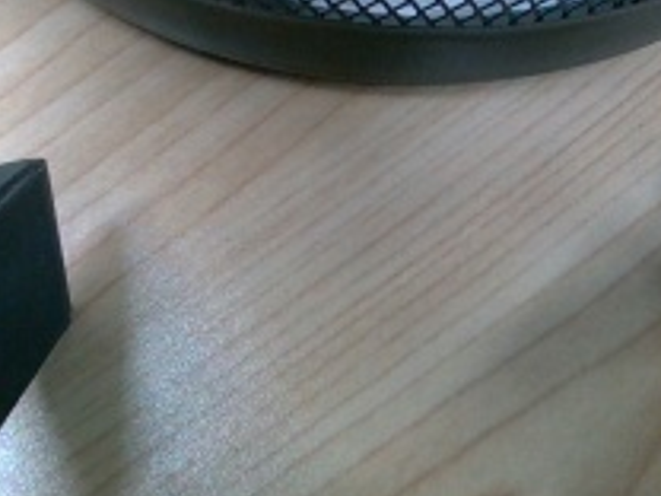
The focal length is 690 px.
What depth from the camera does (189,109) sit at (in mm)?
108

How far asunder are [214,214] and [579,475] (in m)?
0.06

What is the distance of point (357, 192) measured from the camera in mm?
103

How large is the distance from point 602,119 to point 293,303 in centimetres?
5.6

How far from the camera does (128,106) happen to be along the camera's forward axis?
0.11m

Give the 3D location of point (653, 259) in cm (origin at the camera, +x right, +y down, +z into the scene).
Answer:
(4.7, 0.2, 9.8)

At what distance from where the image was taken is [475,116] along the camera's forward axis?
10.7 cm

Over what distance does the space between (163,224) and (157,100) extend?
2.1 centimetres

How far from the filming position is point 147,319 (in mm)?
97

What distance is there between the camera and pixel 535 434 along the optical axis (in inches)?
3.57

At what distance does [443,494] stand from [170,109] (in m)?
0.07

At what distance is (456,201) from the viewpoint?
10.2 cm

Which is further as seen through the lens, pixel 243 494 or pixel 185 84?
pixel 185 84

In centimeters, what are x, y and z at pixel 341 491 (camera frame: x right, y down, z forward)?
(0.1, 3.0, 8.9)

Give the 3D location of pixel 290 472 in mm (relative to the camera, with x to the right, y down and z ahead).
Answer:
(-5, 28, 90)

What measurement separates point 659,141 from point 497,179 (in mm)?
27

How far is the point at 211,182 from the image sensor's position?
4.08 inches

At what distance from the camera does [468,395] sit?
0.303 feet

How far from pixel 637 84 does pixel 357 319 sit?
5.9 centimetres
